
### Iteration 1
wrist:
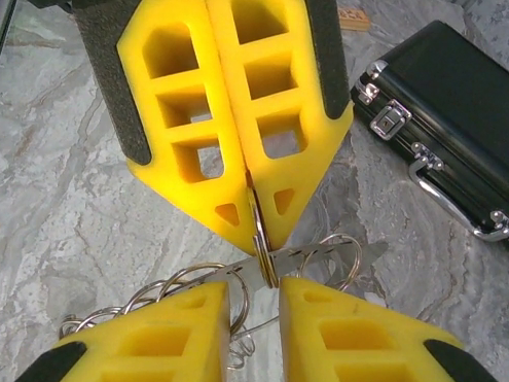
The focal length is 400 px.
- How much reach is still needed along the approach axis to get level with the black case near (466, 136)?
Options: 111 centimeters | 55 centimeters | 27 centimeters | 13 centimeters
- 27 centimeters

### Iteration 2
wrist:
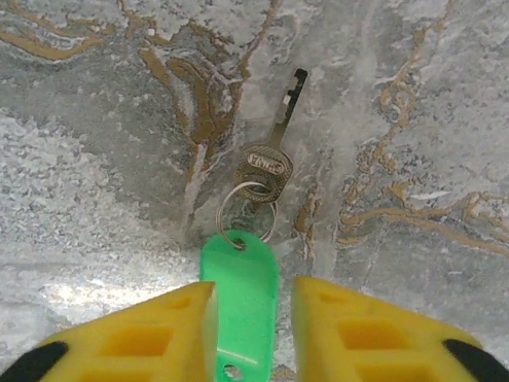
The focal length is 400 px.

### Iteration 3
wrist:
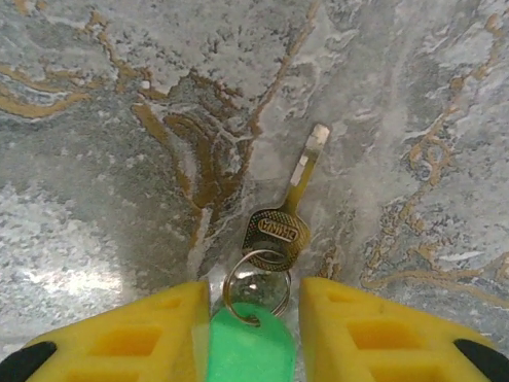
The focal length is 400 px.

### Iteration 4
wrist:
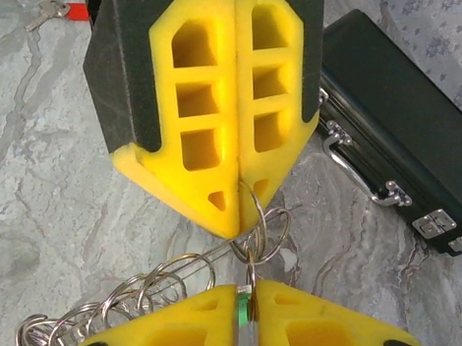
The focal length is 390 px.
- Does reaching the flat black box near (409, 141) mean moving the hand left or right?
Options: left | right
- right
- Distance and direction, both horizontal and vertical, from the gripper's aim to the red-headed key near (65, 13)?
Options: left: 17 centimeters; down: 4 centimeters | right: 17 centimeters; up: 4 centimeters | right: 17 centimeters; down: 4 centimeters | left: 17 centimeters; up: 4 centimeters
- left: 17 centimeters; up: 4 centimeters
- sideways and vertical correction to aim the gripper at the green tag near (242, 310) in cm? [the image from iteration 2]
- left: 0 centimeters; down: 1 centimeter
